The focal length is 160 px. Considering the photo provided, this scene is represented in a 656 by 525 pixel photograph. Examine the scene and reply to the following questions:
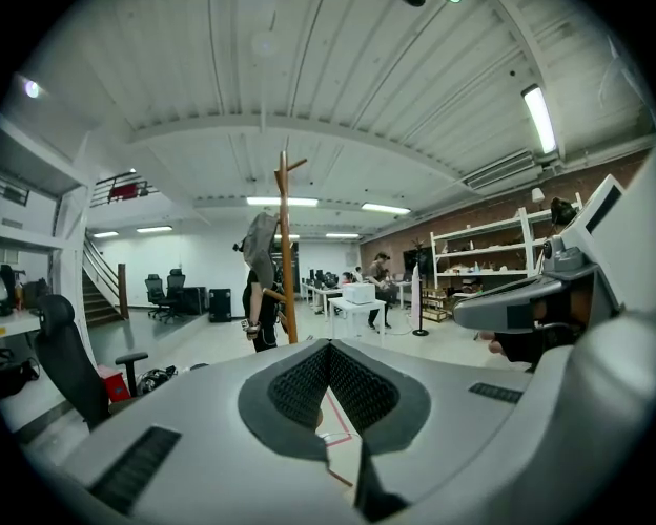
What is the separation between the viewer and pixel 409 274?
4.37 m

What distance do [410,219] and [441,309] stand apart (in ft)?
8.68

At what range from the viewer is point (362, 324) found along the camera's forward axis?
3.13 meters

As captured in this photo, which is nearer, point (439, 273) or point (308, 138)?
point (308, 138)

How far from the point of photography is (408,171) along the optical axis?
92.14 inches

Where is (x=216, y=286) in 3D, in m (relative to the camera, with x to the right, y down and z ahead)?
(-2.963, 0.625, 3.673)

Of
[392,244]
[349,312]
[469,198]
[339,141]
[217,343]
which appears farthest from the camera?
[392,244]

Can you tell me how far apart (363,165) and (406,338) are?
288.5 centimetres

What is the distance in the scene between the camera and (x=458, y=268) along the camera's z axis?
2697 mm

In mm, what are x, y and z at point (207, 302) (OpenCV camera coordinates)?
(-3182, 1070, 3542)

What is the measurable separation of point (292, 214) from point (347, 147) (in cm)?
252.2

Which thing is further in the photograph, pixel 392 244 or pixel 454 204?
pixel 392 244

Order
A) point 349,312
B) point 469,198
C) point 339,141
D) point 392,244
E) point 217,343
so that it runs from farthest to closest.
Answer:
point 392,244
point 469,198
point 217,343
point 349,312
point 339,141

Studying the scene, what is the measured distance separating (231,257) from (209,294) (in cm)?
115.3

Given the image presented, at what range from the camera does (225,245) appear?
376.5 cm

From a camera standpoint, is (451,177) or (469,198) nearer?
(451,177)

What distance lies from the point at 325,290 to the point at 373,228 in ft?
9.50

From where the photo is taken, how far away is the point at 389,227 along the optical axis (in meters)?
4.95

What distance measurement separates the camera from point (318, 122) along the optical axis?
137.5 centimetres

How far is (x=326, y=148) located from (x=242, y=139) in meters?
1.08

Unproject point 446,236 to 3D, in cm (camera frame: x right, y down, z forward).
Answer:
(255.5, -56.1, 295.9)

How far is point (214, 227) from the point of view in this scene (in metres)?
3.67

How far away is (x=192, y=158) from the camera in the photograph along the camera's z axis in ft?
5.07
